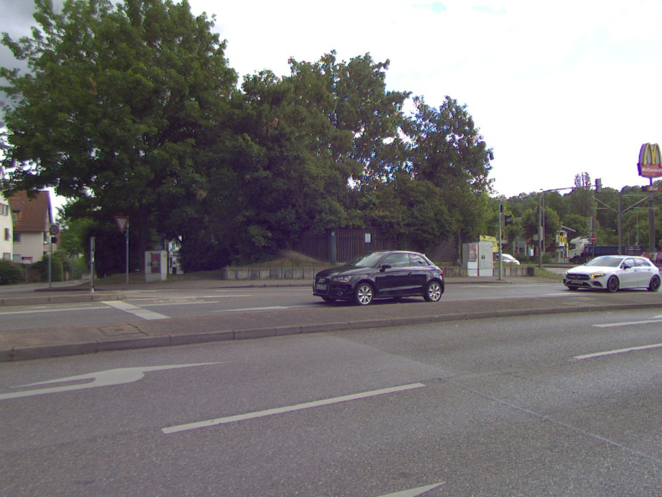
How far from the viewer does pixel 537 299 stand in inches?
509

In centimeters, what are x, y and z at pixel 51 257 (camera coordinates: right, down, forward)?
(-3059, 98, 5218)

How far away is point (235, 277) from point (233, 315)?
12.6m

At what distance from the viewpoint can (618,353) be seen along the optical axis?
7.21 metres

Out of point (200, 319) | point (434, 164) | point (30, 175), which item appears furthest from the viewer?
point (434, 164)

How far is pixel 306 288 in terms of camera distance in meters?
16.2

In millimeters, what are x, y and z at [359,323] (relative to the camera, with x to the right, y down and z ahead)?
(521, 1318, 9042)

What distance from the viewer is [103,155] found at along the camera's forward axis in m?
23.8

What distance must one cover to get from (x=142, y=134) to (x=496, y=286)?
1832cm

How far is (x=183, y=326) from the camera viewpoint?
24.6 ft

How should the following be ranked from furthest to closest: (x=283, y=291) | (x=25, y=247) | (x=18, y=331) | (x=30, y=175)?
(x=25, y=247) > (x=30, y=175) > (x=283, y=291) > (x=18, y=331)

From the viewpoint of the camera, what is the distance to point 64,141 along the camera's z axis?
2263cm

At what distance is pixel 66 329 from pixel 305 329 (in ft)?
12.1

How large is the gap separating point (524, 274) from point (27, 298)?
23632 mm

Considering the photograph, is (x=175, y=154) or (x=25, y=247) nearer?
(x=175, y=154)

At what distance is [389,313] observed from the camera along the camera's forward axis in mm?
9598

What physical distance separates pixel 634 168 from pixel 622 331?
66.6 metres

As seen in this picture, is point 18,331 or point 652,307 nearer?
point 18,331

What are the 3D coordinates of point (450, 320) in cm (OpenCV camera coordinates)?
(233, 135, 975)

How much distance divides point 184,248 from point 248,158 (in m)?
27.7

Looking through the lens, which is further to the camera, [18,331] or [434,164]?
[434,164]

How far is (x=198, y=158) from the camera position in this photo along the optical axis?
2414 cm

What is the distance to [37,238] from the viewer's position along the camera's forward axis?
64934 millimetres
